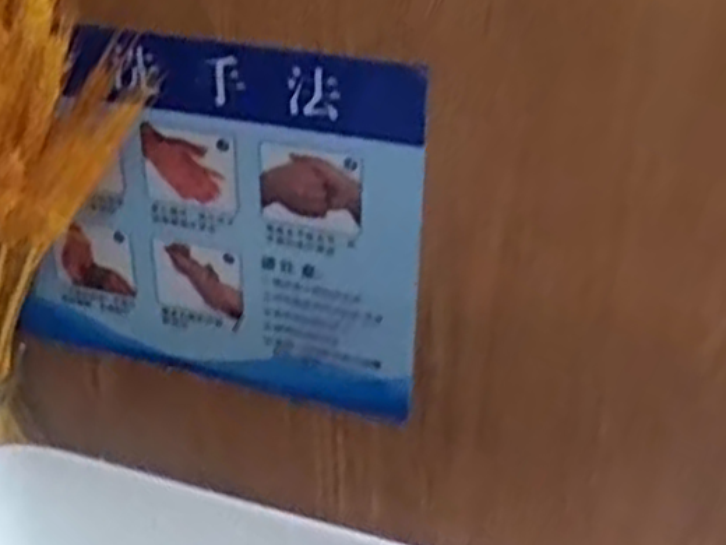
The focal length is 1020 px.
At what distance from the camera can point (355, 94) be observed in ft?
1.525

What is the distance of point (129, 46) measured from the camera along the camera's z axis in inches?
19.21

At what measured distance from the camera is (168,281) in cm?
55.7

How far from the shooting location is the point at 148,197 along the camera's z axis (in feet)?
1.753

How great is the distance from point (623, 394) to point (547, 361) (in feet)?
0.130

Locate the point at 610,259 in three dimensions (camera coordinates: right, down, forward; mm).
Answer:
(112, -6, 469)

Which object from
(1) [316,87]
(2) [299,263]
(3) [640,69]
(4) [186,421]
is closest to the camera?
(3) [640,69]

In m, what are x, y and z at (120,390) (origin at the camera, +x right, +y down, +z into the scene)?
(-0.145, 0.070, 0.603)

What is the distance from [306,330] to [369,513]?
11.7 cm

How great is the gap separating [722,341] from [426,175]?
0.511 feet

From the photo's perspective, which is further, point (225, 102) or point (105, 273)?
point (105, 273)

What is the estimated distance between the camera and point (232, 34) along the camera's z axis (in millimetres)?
469

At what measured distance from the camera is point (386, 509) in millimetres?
575

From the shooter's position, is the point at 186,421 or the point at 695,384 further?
the point at 186,421

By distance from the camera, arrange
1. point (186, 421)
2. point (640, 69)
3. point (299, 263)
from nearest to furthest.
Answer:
point (640, 69)
point (299, 263)
point (186, 421)

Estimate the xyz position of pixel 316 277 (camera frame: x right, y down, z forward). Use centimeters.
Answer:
(-2.4, 0.3, 52.4)

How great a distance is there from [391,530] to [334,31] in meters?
0.282

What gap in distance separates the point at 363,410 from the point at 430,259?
0.105 meters

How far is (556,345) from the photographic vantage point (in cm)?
49.4

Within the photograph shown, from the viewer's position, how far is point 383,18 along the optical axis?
0.447 meters

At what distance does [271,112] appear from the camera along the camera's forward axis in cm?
48.6

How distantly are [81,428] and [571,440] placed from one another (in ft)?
0.974

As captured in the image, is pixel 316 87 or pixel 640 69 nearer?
pixel 640 69
